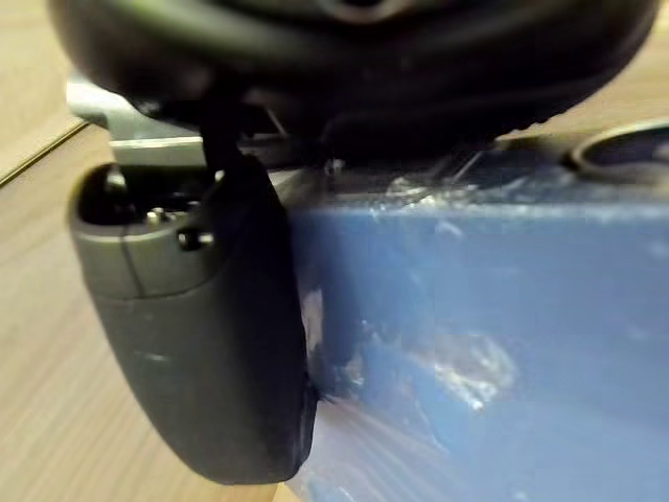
1. Tell which is farther away: pixel x=612, y=451 or pixel x=467, y=449.
Pixel x=467, y=449 is deeper.
2. Which would the camera see as farther away: the folder near x=470, y=345 or pixel x=438, y=454?
The farther one is pixel x=438, y=454.
3. For this image, is pixel x=264, y=159 less than 4 centimeters away from the camera? (yes/no)
No.
